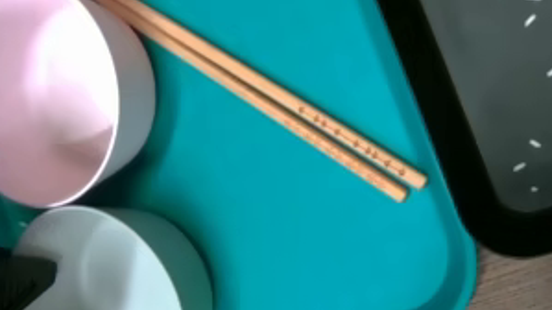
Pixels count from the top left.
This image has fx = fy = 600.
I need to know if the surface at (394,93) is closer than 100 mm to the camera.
No
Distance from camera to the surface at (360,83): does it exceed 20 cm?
Yes
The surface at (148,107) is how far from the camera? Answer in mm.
About 325 mm
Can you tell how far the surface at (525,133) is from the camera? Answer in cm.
About 26.0 cm
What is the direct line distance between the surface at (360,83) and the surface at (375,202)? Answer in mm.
About 59 mm
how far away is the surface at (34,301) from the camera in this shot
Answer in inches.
About 14.8 in
